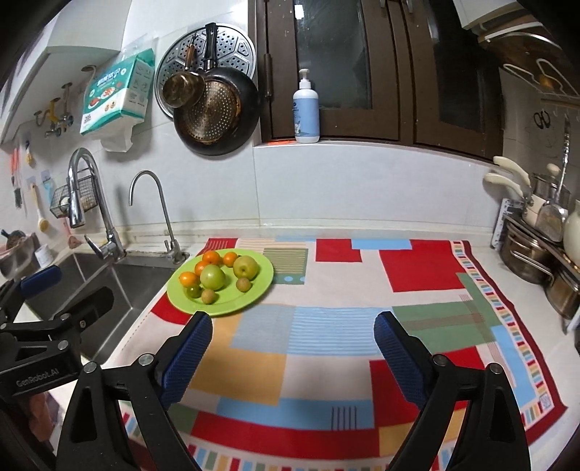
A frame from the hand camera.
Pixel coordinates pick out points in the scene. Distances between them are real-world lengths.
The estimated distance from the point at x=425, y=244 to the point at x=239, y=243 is 0.48 m.
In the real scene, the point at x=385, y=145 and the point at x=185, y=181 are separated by 0.53 m, point to point.
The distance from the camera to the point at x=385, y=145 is 0.48 m.
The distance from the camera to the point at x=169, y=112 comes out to 0.44 m.
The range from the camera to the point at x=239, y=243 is 0.57 m.
